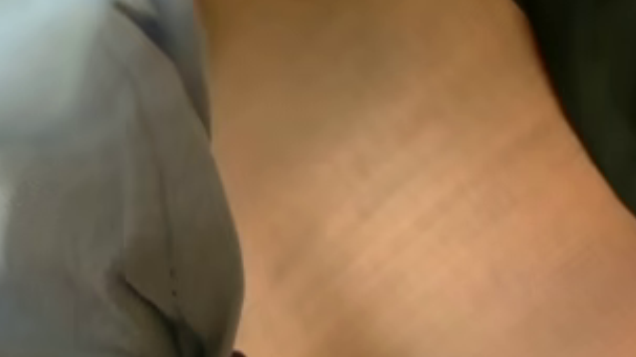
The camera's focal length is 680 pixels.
Give me the range from the camera to the point at [450, 244]. Use cm.
Answer: About 31.7 cm
What's the depth of the point at [595, 332] in this frame in cm?
Answer: About 35.3 cm
How far back from the lens is the point at [534, 57] in cm?
Answer: About 28.8 cm
Tell me the distance from the viewpoint to the point at [387, 351]. Use cm.
Answer: About 33.4 cm
How far is the point at [387, 351] away from the point at [24, 78] in cm?
Answer: About 20.6 cm
What's the distance to the point at [66, 154] from the camera position in cm?
Answer: About 27.0 cm
Say whether the point at [24, 78] is located less than 13 cm from the camera that shot this. (yes/no)
Answer: No
